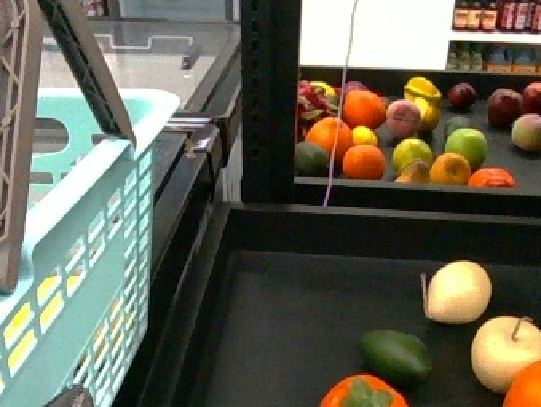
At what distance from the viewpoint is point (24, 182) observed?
0.779ft

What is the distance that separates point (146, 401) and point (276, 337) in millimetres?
239

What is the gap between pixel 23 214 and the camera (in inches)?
9.32

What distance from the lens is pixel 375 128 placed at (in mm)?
1401

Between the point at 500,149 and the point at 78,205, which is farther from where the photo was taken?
the point at 500,149

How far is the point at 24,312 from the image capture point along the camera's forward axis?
0.276 meters

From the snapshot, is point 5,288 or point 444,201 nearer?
point 5,288

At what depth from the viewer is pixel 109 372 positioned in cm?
40.9

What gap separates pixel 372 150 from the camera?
116.0 centimetres

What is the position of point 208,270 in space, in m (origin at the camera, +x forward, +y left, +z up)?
(0.783, 0.076, -0.083)

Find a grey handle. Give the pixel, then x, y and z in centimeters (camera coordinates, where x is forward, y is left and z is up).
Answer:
(13, 128), at (23.6, 9.3, 2.7)

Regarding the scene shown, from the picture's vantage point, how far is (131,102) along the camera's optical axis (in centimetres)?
45.4

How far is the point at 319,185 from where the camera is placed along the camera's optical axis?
40.27 inches

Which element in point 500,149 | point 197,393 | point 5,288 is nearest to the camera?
point 5,288

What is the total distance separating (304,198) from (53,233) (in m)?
0.767

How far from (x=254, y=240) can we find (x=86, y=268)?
0.607m

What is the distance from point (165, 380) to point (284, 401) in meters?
0.144

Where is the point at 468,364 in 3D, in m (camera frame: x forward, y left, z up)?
(0.726, -0.233, -0.189)
